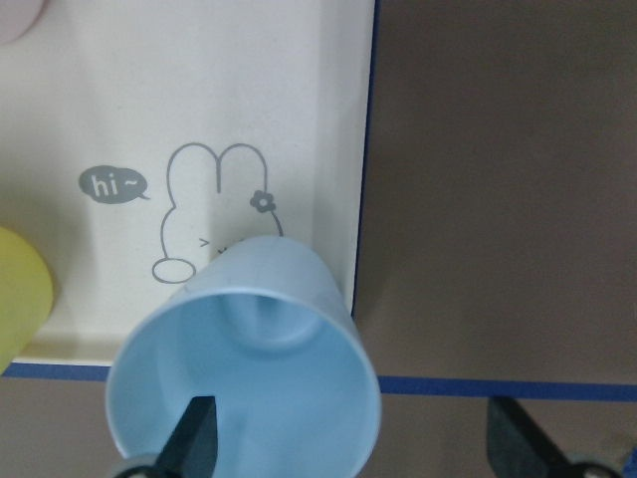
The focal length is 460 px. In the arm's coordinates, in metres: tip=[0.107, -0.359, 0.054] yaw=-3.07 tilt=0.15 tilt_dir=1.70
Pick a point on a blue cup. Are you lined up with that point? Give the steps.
Blue cup: pixel (257, 334)
Spot straight below the gripper: (356, 406)
Error right in the picture ≈ -0.042 m
Error up in the picture ≈ 0.000 m
Picture right, in the arm's axes = (cos(yaw), sin(yaw)) = (cos(-3.07), sin(-3.07)) = (-0.997, -0.072)
Picture up, in the arm's axes = (-sin(yaw), cos(yaw)) = (0.072, -0.997)
Move = error right · picture right + error up · picture up = -0.042 · (-0.997, -0.072) + 0.000 · (0.072, -0.997) = (0.042, 0.003) m
Target = tip + move = (0.107, -0.359) + (0.042, 0.003) = (0.149, -0.356) m
Length of the move = √(0.042² + 0.003²) = 0.042 m
Lined up (within 0.02 m)? 0.042 ≥ 0.02, so no
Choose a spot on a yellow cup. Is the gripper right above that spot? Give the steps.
Yellow cup: pixel (25, 278)
Spot straight below the gripper: (356, 406)
Error right in the picture ≈ -0.130 m
Error up in the picture ≈ 0.037 m
Picture right, in the arm's axes = (cos(yaw), sin(yaw)) = (cos(-3.07), sin(-3.07)) = (-0.997, -0.072)
Picture up, in the arm's axes = (-sin(yaw), cos(yaw)) = (0.072, -0.997)
Move = error right · picture right + error up · picture up = -0.130 · (-0.997, -0.072) + 0.037 · (0.072, -0.997) = (0.132, -0.028) m
Target = tip + move = (0.107, -0.359) + (0.132, -0.028) = (0.239, -0.387) m
Length of the move = √(0.132² + (-0.028)²) = 0.135 m
Lined up (within 0.02 m)? 0.135 ≥ 0.02, so no
